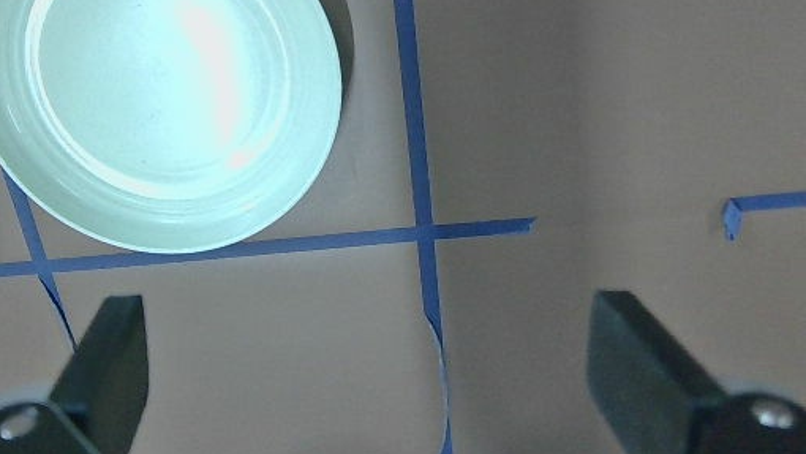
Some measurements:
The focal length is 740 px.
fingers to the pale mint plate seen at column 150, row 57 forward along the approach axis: 24.4 centimeters
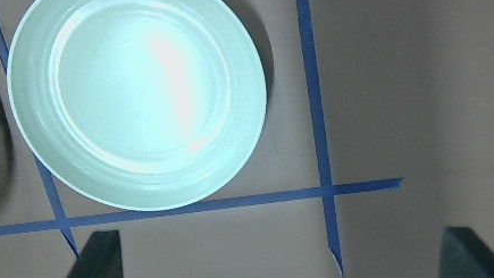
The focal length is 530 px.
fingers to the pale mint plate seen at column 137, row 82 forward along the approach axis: 26.1 centimeters
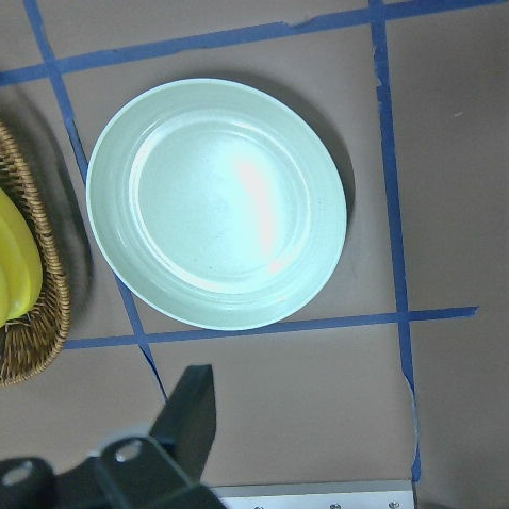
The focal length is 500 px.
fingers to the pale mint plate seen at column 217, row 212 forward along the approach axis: 24.0 centimeters
